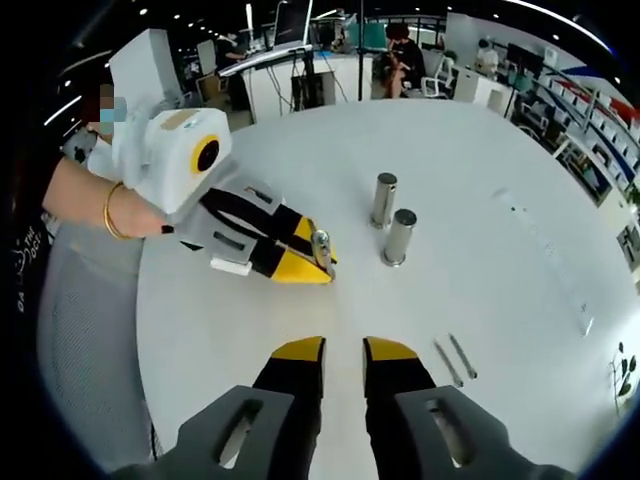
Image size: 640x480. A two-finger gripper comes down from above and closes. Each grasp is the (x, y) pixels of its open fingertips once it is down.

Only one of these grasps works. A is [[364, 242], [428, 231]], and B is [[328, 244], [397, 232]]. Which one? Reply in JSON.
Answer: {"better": "A", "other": "finger_hits_object"}

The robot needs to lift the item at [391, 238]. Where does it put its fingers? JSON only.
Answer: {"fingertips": [[380, 235], [415, 240]]}

